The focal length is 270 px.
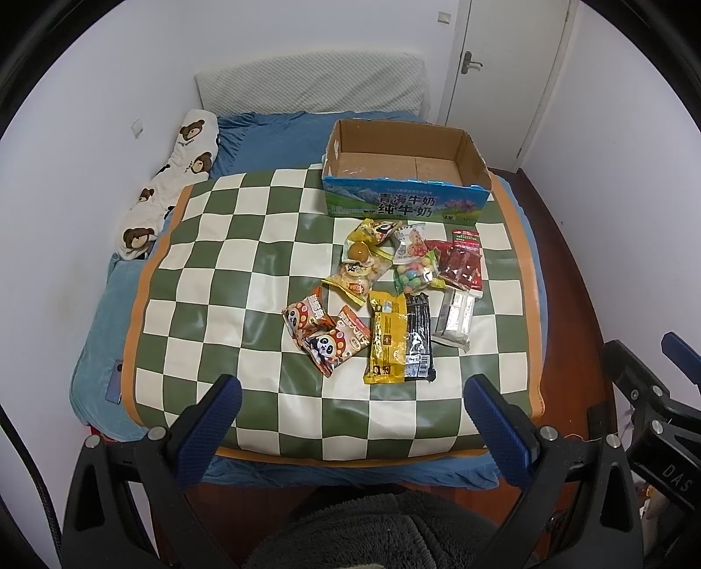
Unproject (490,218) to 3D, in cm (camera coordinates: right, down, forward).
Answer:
(32.8, -19.0, 56.6)

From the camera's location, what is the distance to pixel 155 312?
44.0cm

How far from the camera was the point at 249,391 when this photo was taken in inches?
16.78

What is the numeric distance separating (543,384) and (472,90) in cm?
182.6

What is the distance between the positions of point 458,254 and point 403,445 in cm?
38.3

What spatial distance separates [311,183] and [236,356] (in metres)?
0.41

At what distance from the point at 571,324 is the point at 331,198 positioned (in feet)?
5.19

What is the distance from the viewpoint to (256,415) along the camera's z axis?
41.6 centimetres

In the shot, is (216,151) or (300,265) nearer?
(300,265)

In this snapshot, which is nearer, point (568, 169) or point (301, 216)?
point (301, 216)

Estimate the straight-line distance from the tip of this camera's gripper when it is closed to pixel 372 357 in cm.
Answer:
32.8

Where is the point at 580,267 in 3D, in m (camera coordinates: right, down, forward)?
(1.520, -0.201, 1.318)

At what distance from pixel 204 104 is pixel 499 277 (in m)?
1.82

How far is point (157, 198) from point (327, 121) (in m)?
0.97

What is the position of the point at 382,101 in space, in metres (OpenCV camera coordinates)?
(0.177, -1.174, 1.295)

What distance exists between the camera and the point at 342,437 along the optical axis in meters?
0.42

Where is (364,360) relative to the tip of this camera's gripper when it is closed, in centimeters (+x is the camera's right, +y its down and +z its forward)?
(2.0, 7.5, 33.2)

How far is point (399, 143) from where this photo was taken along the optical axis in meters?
0.62

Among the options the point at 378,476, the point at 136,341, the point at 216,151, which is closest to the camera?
the point at 136,341

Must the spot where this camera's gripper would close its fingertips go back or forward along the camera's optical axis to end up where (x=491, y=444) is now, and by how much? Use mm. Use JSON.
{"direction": "back", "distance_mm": 41}

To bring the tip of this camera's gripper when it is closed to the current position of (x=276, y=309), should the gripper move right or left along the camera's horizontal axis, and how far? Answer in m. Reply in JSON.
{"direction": "left", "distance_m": 0.142}

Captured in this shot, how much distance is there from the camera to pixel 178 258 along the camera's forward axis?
0.49 meters

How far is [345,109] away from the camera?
1.33 m

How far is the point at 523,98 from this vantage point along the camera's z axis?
1.22m

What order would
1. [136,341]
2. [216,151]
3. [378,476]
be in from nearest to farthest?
[136,341], [378,476], [216,151]

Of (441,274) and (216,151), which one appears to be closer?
(441,274)

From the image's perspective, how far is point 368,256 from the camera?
51.4 cm
